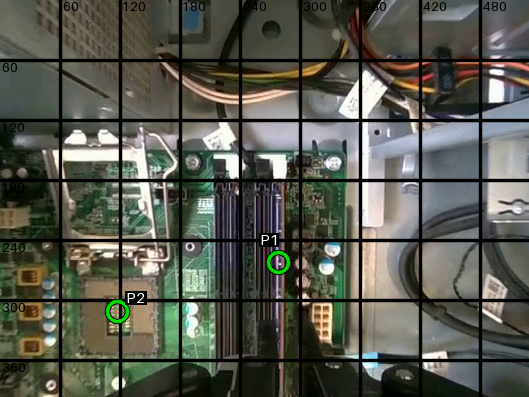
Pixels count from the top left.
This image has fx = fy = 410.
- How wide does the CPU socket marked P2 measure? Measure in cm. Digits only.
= 4.0
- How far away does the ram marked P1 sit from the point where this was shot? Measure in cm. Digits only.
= 20.2
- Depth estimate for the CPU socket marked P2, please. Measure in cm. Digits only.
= 21.3
